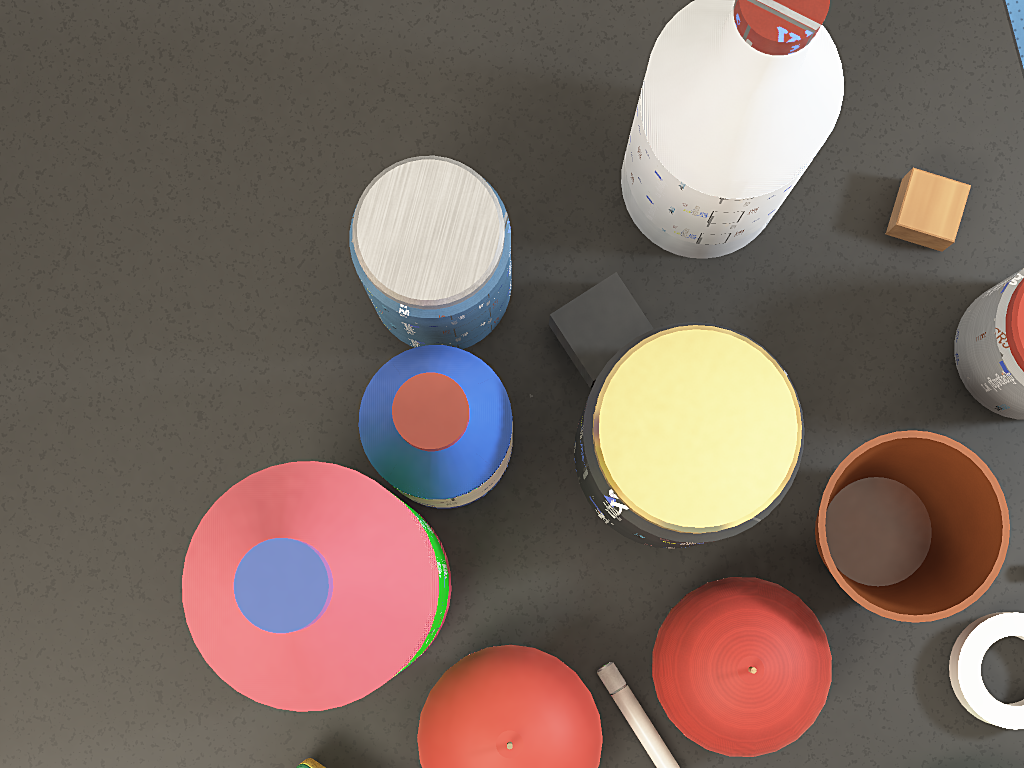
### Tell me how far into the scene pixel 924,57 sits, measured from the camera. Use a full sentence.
The camera's distance to pixel 924,57 comes out to 974 mm.

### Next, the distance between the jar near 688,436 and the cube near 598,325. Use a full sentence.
The straight-line distance between the jar near 688,436 and the cube near 598,325 is 132 mm.

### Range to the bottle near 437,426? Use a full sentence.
The bottle near 437,426 appears at a camera distance of 791 mm.

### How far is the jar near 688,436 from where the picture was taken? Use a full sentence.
The distance from the camera to the jar near 688,436 is 806 mm.

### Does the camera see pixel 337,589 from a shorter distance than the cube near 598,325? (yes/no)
yes

